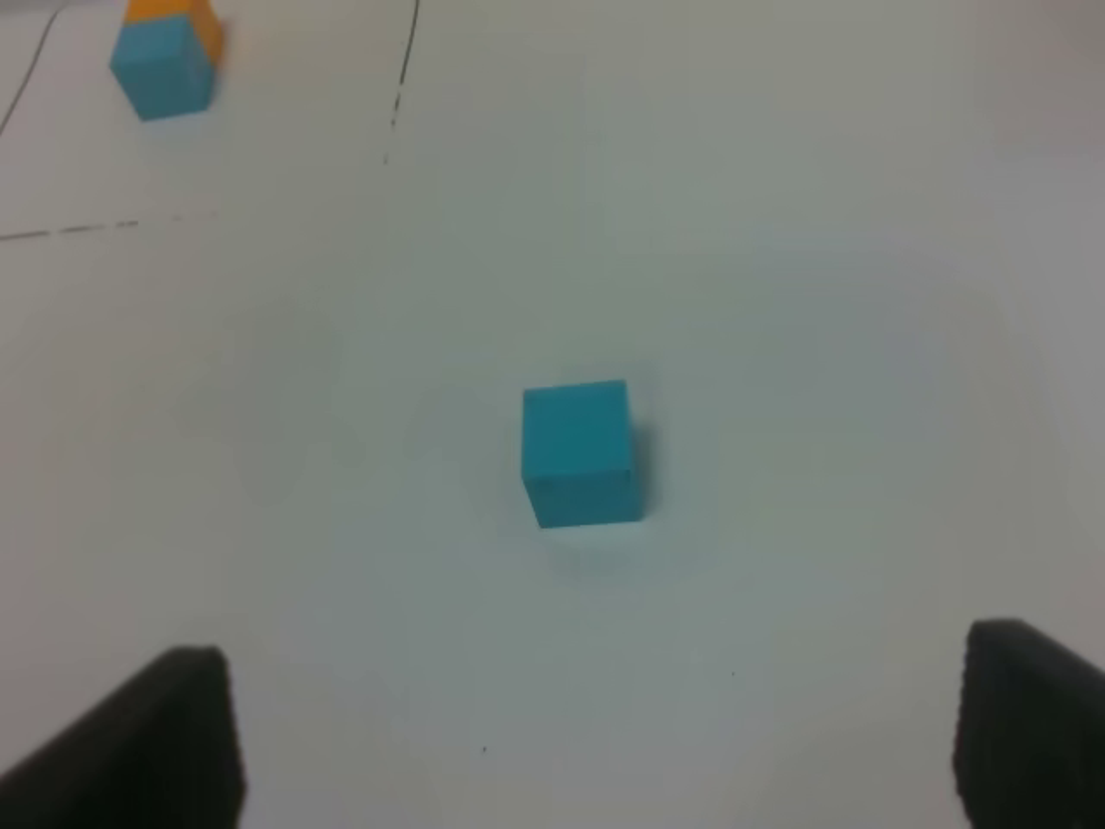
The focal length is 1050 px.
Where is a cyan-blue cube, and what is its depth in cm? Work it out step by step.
Location: (582, 453)
Edge pixels: (572, 386), (586, 525)
Apparent size = sqrt((586 - 572)^2 + (525 - 386)^2) = 140 px
True size: about 5.5 cm
Distance from the camera = focal length * true size / apparent size = 1050 * 5.5 / 140 = 41.2 cm
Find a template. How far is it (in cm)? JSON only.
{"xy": [164, 57], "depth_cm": 58.7}
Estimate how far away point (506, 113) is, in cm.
57.5
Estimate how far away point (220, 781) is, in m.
0.105
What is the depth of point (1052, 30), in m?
0.552
